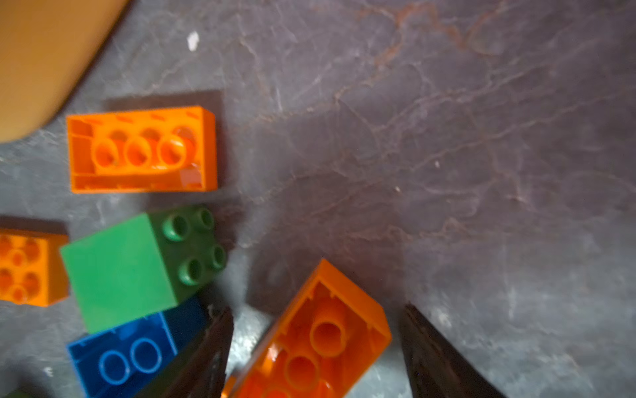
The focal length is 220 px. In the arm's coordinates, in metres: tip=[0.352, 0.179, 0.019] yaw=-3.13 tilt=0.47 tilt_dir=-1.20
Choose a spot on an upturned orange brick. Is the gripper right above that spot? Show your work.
Upturned orange brick: pixel (320, 337)
Where the gripper would land: (311, 321)
Error right in the picture ≈ 0.006 m
Error up in the picture ≈ 0.003 m
Picture right, in the arm's axes = (cos(yaw), sin(yaw)) = (cos(-3.13), sin(-3.13)) = (-1.000, -0.012)
Picture up, in the arm's axes = (-sin(yaw), cos(yaw)) = (0.012, -1.000)
Move = error right × picture right + error up × picture up = 0.006 × (-1.000, -0.012) + 0.003 × (0.012, -1.000) = (-0.006, -0.003) m
Goal = tip + move = (0.352, 0.179) + (-0.006, -0.003) = (0.346, 0.176) m
Distance to move = √((-0.006)² + (-0.003)²) = 0.007 m
Lined up (within 0.02 m)? 0.007 < 0.02, so yes
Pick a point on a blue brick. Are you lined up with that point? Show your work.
Blue brick: pixel (131, 355)
Where the gripper would land: (311, 321)
Error right in the picture ≈ -0.072 m
Error up in the picture ≈ -0.011 m
Picture right, in the arm's axes = (cos(yaw), sin(yaw)) = (cos(-3.13), sin(-3.13)) = (-1.000, -0.012)
Picture up, in the arm's axes = (-sin(yaw), cos(yaw)) = (0.012, -1.000)
Move = error right × picture right + error up × picture up = -0.072 × (-1.000, -0.012) + (-0.011) × (0.012, -1.000) = (0.072, 0.012) m
Goal = tip + move = (0.352, 0.179) + (0.072, 0.012) = (0.424, 0.191) m
Distance to move = √(0.072² + 0.012²) = 0.073 m
Lined up (within 0.02 m)? 0.073 ≥ 0.02, so no
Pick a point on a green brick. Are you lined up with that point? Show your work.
Green brick: pixel (120, 272)
Where the gripper would land: (311, 321)
Error right in the picture ≈ -0.064 m
Error up in the picture ≈ 0.026 m
Picture right, in the arm's axes = (cos(yaw), sin(yaw)) = (cos(-3.13), sin(-3.13)) = (-1.000, -0.012)
Picture up, in the arm's axes = (-sin(yaw), cos(yaw)) = (0.012, -1.000)
Move = error right × picture right + error up × picture up = -0.064 × (-1.000, -0.012) + 0.026 × (0.012, -1.000) = (0.064, -0.025) m
Goal = tip + move = (0.352, 0.179) + (0.064, -0.025) = (0.416, 0.154) m
Distance to move = √(0.064² + (-0.025)²) = 0.069 m
Lined up (within 0.02 m)? 0.069 ≥ 0.02, so no
